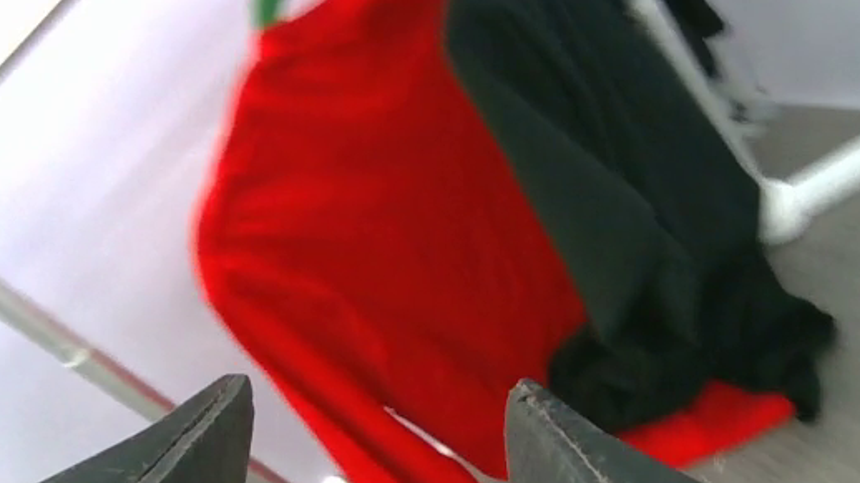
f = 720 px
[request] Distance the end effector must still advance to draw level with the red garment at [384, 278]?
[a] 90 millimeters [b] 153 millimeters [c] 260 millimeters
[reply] [c]
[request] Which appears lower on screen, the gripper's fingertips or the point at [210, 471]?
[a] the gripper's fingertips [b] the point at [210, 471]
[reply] [b]
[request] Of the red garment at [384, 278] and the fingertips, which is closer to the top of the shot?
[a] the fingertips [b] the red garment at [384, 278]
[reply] [b]
